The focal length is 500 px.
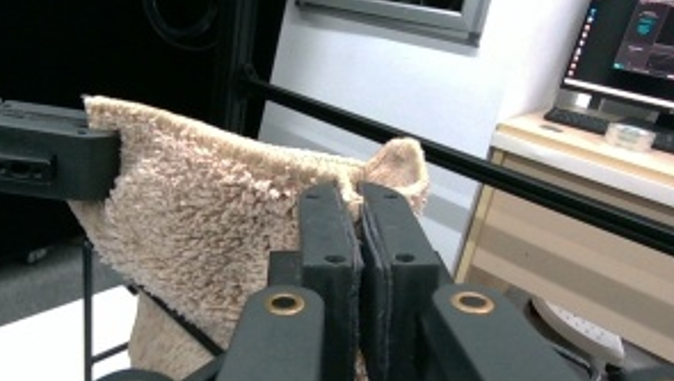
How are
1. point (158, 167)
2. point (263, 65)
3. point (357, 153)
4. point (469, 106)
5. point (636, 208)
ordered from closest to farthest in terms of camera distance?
point (158, 167) < point (636, 208) < point (469, 106) < point (263, 65) < point (357, 153)

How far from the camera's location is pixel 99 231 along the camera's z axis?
0.563ft

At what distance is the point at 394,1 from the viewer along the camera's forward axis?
138.7 centimetres

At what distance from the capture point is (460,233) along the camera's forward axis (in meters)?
1.423

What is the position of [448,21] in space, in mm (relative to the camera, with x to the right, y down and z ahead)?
(284, -434, 1294)

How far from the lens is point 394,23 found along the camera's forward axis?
4.626 ft

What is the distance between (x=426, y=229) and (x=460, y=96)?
15.68 inches

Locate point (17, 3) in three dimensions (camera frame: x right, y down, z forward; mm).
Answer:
(-753, -442, 1112)

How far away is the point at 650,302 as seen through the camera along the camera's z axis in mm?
1194

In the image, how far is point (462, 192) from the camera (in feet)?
4.579

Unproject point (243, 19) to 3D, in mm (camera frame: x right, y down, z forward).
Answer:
(-264, -481, 1377)

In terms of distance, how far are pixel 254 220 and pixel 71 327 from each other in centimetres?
46.5

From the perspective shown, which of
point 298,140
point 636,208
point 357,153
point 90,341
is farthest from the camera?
point 298,140

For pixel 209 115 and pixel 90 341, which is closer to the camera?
pixel 90 341

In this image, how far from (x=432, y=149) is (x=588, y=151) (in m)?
0.401

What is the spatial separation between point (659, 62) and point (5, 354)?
161.5cm

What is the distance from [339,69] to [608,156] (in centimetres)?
78.5

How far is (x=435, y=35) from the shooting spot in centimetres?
134.0

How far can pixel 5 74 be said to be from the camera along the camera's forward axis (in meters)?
1.152

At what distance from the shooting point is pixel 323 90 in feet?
5.298

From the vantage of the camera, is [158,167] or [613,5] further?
[613,5]

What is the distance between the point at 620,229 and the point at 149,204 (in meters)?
0.905
